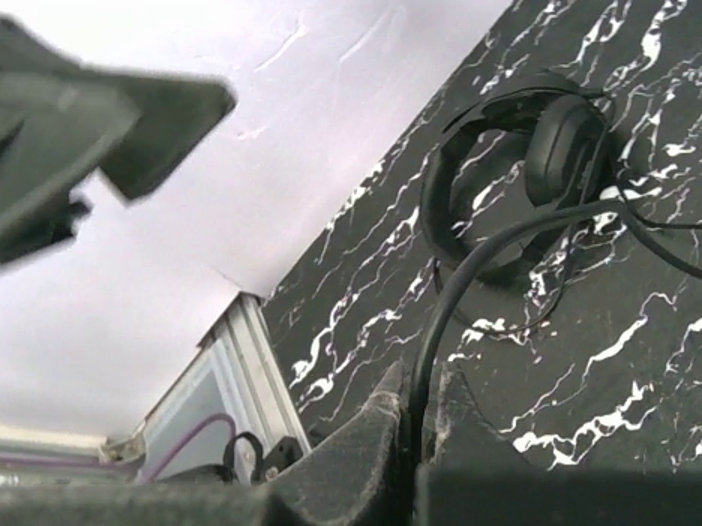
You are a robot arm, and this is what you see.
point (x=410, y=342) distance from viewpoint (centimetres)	58.9
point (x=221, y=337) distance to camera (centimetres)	81.7
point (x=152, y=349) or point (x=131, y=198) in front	point (x=131, y=198)
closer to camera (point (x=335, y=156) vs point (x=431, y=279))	point (x=431, y=279)
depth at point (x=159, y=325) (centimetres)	78.7
